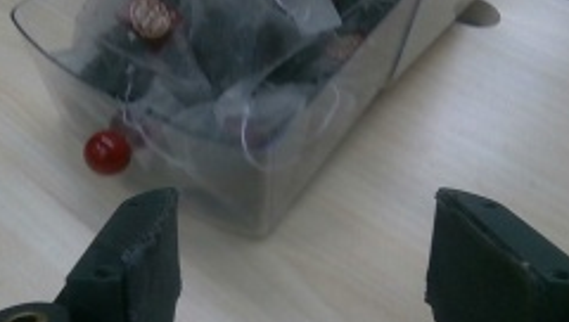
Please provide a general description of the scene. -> A transparent plastic container rests on a pale surface with a wood-like grain and holds dark contents in thin, translucent bags with pale strings. A shiny red ball is visible beside the container. Two dark gripper fingers extend into view from the lower edge.
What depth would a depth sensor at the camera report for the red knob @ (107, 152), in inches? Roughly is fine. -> 7 inches
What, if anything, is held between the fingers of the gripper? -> The gripper is not holding anything between its open fingers.
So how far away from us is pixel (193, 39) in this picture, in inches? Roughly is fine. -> 9 inches
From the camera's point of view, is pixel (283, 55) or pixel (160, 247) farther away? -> pixel (283, 55)
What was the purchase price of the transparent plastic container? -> The photo cannot show its price.
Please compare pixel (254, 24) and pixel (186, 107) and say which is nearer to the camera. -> pixel (186, 107)
